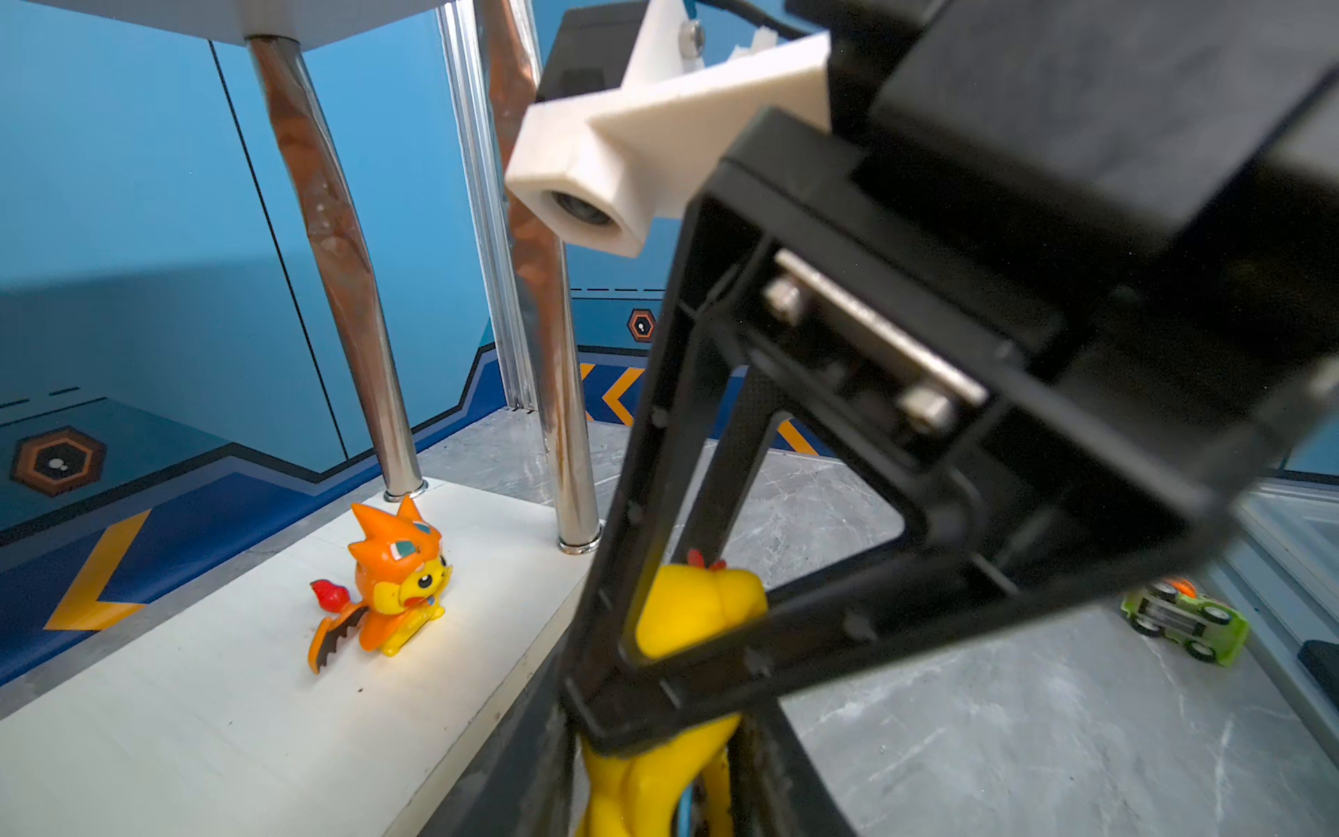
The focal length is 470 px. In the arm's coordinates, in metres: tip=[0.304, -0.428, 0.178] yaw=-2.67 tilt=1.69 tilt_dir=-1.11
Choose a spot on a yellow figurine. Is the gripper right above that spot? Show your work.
Yellow figurine: pixel (699, 600)
Spot straight below the gripper: below the image
Gap right in the image ≈ 0.010 m
Gap up in the image ≈ -0.004 m
Image right, in the arm's axes = (cos(yaw), sin(yaw)) = (cos(-2.67), sin(-2.67)) = (-0.891, -0.454)
Image up, in the arm's axes = (-sin(yaw), cos(yaw)) = (0.454, -0.891)
Move = gap right * image right + gap up * image up = 0.010 * (-0.891, -0.454) + (-0.004) * (0.454, -0.891) = (-0.011, -0.001) m
New position = tip + move = (0.304, -0.428) + (-0.011, -0.001) = (0.293, -0.429) m
Distance to move = sqrt((-0.011)^2 + (-0.001)^2) = 0.011 m
Lined up (within 0.02 m)? 0.011 < 0.02, so yes
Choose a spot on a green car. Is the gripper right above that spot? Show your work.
Green car: pixel (1197, 623)
Spot straight below the gripper: below the image
Gap right in the image ≈ 0.311 m
Gap up in the image ≈ 0.140 m
Image right, in the arm's axes = (cos(yaw), sin(yaw)) = (cos(-2.67), sin(-2.67)) = (-0.891, -0.454)
Image up, in the arm's axes = (-sin(yaw), cos(yaw)) = (0.454, -0.891)
Move = gap right * image right + gap up * image up = 0.311 * (-0.891, -0.454) + 0.140 * (0.454, -0.891) = (-0.214, -0.266) m
New position = tip + move = (0.304, -0.428) + (-0.214, -0.266) = (0.090, -0.694) m
Distance to move = sqrt((-0.214)^2 + (-0.266)^2) = 0.341 m
Lined up (within 0.02 m)? 0.341 >= 0.02, so no
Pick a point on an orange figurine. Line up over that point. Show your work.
Orange figurine: pixel (402, 573)
Spot straight below the gripper: below the image
Gap right in the image ≈ -0.109 m
Gap up in the image ≈ 0.098 m
Image right, in the arm's axes = (cos(yaw), sin(yaw)) = (cos(-2.67), sin(-2.67)) = (-0.891, -0.454)
Image up, in the arm's axes = (-sin(yaw), cos(yaw)) = (0.454, -0.891)
Move = gap right * image right + gap up * image up = -0.109 * (-0.891, -0.454) + 0.098 * (0.454, -0.891) = (0.142, -0.038) m
New position = tip + move = (0.304, -0.428) + (0.142, -0.038) = (0.446, -0.466) m
Distance to move = sqrt(0.142^2 + (-0.038)^2) = 0.147 m
Lined up already (within 0.02 m)? 0.147 >= 0.02, so no
